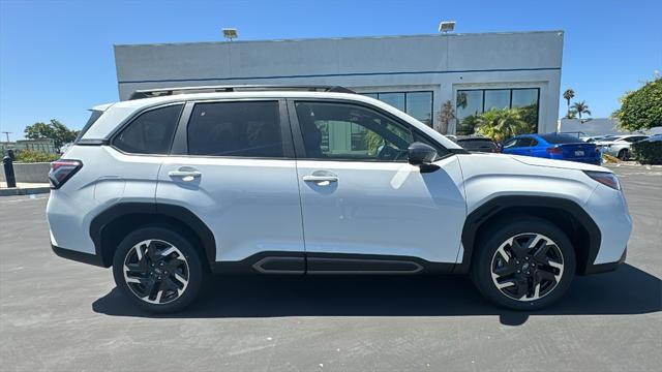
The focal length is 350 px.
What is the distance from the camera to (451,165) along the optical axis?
285 centimetres

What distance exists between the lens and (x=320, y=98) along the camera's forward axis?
3.07 metres

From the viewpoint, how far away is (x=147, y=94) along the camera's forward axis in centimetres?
328

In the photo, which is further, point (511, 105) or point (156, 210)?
point (511, 105)

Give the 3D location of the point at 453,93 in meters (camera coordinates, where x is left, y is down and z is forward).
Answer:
(-7.00, -5.29, 20.16)

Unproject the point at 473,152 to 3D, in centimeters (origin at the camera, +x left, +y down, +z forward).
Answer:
(-123, -29, 305)

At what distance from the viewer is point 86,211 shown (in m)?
2.97

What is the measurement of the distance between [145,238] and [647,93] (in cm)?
2161

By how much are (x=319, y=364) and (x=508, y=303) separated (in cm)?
171

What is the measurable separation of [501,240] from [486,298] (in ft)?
1.81

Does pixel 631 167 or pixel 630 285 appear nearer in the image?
pixel 630 285

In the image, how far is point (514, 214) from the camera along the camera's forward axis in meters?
2.98

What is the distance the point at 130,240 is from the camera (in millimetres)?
3002

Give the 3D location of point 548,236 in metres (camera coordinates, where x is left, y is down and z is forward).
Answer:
(-1.78, 0.41, 2.88)

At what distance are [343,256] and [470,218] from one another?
107cm

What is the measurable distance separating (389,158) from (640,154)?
20.7m

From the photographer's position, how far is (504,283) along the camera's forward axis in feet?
9.73

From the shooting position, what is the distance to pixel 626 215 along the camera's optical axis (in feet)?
9.60

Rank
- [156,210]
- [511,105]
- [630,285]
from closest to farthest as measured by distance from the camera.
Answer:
[156,210] < [630,285] < [511,105]

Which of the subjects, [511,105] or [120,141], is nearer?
[120,141]

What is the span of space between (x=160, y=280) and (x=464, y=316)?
2619 mm

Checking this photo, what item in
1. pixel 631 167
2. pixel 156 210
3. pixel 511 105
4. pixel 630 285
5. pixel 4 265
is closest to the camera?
pixel 156 210

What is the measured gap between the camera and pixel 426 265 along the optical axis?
9.62 feet
